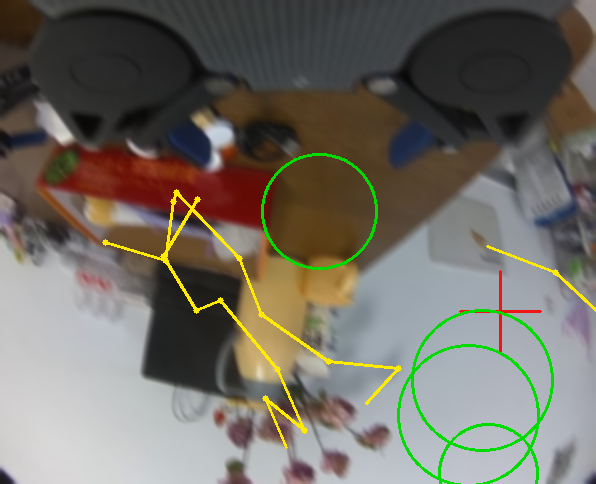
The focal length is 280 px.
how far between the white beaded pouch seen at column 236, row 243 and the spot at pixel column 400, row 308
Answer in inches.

~25.4 inches.

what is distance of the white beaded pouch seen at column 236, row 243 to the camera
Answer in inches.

~14.9 inches.

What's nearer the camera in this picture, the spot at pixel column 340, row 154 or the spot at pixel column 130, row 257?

The spot at pixel column 340, row 154.

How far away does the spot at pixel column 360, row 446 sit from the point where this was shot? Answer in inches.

~25.2 inches.

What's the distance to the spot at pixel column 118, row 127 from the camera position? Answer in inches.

~3.1 inches.

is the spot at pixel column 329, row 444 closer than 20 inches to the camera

No.

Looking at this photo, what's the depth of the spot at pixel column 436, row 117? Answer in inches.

~2.8 inches.

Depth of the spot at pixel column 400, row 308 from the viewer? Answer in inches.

~32.5 inches.

